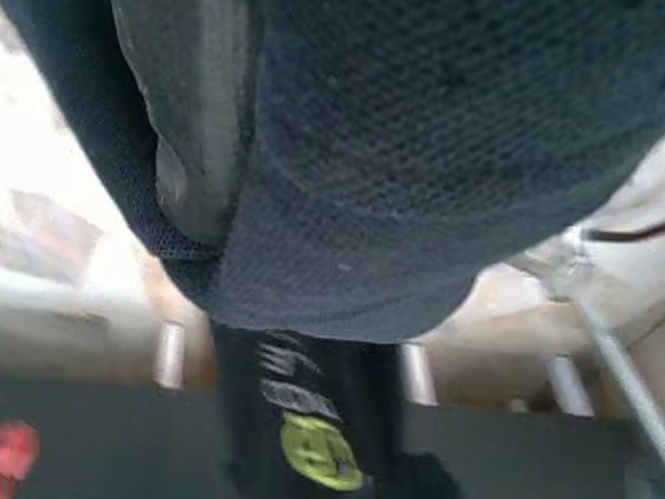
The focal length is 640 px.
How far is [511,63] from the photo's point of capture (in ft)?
0.18

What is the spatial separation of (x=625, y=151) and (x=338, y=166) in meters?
0.03

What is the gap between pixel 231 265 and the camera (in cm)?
7.8

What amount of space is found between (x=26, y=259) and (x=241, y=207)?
4.443ft

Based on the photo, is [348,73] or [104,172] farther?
[104,172]

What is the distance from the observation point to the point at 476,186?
0.07 m

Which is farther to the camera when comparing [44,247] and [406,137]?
[44,247]

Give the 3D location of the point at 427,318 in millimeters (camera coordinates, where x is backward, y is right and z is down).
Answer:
(-108, 15, 11)

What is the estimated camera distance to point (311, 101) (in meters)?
0.07

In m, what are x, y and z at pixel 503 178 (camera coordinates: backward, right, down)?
(-0.066, 0.017, -0.007)

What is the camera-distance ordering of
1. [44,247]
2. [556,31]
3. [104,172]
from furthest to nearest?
[44,247] > [104,172] > [556,31]

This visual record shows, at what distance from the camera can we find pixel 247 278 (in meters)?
0.08

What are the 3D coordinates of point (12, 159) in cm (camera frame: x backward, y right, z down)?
(-106.2, -56.1, -15.8)

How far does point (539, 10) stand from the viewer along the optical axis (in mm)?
53

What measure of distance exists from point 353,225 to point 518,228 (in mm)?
19

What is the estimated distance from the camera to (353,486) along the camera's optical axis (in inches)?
21.51

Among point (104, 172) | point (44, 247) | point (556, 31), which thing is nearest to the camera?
point (556, 31)

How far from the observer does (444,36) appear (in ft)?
0.18

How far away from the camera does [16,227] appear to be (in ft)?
3.92

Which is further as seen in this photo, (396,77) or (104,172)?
(104,172)
